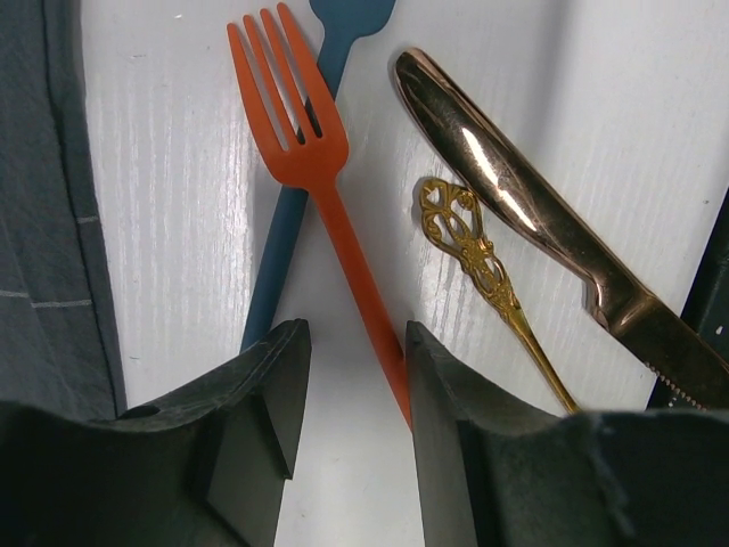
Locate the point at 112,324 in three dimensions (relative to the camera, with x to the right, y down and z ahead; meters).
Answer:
(-0.084, 0.015, 0.145)

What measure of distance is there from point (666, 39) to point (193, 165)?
0.464 feet

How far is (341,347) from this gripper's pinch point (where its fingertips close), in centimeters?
1.0

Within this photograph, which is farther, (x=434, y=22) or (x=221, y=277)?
(x=221, y=277)

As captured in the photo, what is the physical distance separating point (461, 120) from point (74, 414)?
16.1 centimetres

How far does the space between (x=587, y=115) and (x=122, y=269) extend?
0.150 metres

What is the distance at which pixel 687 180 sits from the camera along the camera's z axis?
0.140 metres

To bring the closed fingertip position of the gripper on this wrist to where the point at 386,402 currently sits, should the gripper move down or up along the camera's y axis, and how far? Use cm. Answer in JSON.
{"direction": "down", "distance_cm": 2.9}

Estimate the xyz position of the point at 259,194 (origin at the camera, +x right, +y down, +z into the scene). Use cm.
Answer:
(-3.3, -2.5, 13.4)

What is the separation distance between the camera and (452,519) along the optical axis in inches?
2.70

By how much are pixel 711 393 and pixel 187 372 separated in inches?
7.50

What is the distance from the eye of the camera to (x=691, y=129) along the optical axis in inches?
5.31

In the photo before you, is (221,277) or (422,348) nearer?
(422,348)

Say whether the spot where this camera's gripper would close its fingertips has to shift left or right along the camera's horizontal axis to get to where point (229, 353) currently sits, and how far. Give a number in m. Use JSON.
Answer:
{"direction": "left", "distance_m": 0.043}

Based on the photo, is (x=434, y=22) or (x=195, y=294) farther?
(x=195, y=294)

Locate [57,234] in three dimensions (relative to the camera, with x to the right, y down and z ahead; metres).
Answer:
(-0.094, -0.013, 0.133)

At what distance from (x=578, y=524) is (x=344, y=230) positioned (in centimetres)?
11.0

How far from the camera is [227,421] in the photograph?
0.222 ft

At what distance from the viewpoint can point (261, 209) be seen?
0.136m

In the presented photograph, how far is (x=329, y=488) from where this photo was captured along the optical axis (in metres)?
0.173

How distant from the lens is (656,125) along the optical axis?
0.439 feet

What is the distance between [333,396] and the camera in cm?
15.9

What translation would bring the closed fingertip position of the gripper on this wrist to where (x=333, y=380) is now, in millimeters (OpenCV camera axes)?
(-8, 20, 7)

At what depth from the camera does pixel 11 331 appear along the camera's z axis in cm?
14.3
